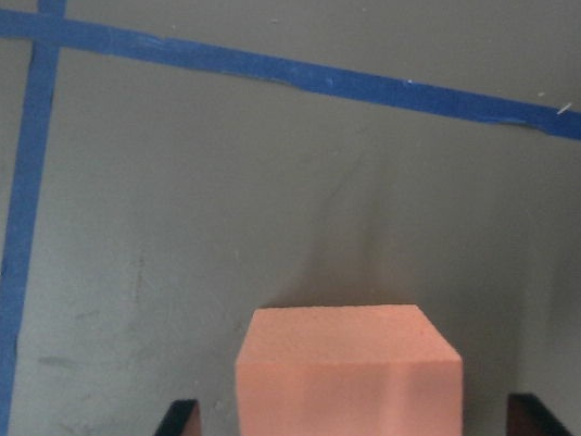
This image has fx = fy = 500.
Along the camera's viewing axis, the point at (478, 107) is 18 centimetres out.
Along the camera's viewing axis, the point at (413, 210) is 18 centimetres out.
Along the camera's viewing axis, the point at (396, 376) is 13 centimetres out.
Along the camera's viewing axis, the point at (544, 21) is 18 centimetres out.
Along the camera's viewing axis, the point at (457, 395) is 13 centimetres out.
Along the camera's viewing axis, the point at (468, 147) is 18 centimetres out.
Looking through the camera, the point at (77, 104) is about 18 centimetres away.
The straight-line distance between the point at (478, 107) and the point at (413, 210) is 4 centimetres.
